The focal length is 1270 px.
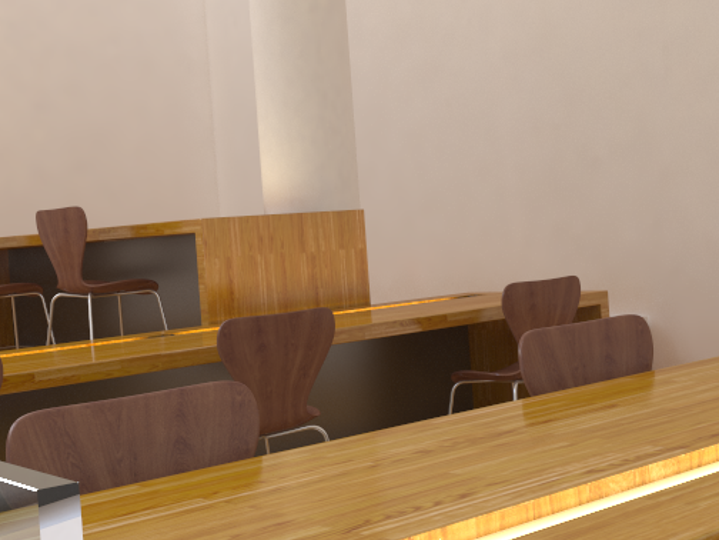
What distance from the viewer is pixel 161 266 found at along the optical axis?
6162mm

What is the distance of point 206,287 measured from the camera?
4561 mm

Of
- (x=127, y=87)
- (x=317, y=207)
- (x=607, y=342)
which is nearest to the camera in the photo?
(x=607, y=342)

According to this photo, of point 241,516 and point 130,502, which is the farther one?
point 130,502

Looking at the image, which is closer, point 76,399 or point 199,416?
point 199,416

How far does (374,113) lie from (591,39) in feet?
5.64

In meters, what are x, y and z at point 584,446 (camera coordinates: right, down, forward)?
(0.29, 0.23, 1.62)

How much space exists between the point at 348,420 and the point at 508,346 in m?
0.74

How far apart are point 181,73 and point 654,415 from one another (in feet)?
24.1

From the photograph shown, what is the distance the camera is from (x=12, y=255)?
7384mm

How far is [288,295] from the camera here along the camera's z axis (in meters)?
4.79

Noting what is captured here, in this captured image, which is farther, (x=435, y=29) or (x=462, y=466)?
(x=435, y=29)

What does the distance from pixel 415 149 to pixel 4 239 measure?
2559mm

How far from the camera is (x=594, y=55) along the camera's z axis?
20.7ft

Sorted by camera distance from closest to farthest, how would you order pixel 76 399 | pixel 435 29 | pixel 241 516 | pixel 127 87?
pixel 241 516
pixel 76 399
pixel 435 29
pixel 127 87

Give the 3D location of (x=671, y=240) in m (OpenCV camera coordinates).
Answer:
(1.51, -0.14, 6.04)

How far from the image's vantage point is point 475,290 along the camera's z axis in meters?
7.09

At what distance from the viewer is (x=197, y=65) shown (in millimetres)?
8878

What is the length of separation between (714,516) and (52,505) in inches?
26.8

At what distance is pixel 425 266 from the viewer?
7388mm

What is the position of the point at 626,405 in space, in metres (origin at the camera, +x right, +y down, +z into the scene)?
(0.41, 0.21, 1.94)

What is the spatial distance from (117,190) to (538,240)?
123 inches

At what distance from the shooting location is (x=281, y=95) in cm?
547
